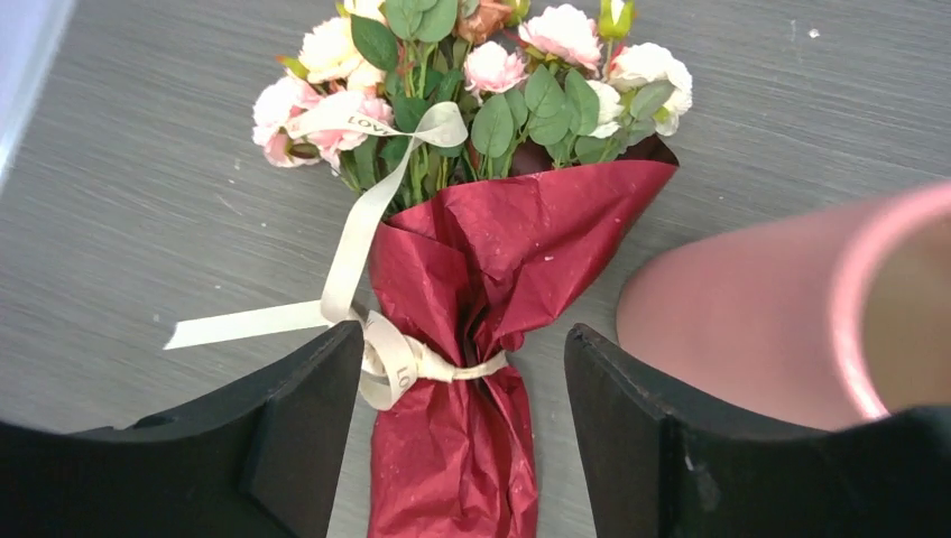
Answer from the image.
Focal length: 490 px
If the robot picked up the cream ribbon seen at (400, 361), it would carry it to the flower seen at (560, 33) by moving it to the right in the frame.
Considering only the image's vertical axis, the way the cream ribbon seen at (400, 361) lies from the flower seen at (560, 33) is down.
